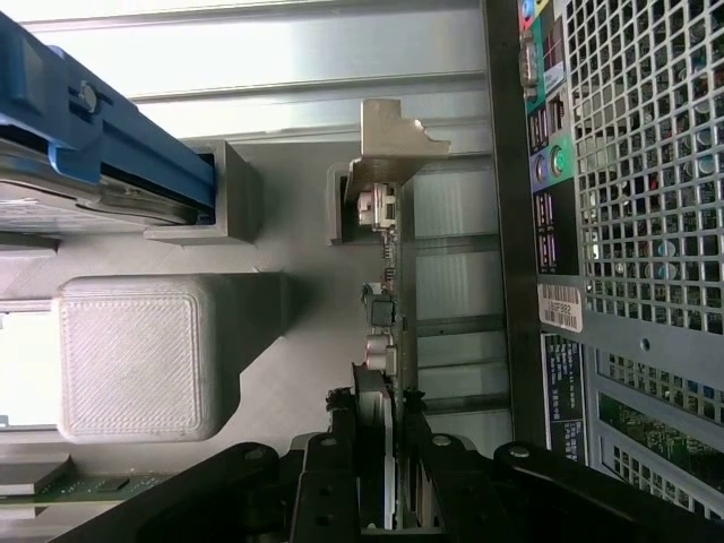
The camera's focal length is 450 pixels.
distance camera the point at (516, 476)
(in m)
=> Approximately 0.096 m.
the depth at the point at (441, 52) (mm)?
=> Looks like 216 mm.
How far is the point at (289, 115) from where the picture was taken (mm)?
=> The point at (289, 115) sits about 217 mm away.
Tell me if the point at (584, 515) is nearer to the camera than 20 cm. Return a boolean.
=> True
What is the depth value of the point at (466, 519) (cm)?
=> Maybe 7.3 cm.
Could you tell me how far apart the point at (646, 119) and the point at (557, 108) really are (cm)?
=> That's roughly 5.3 cm.
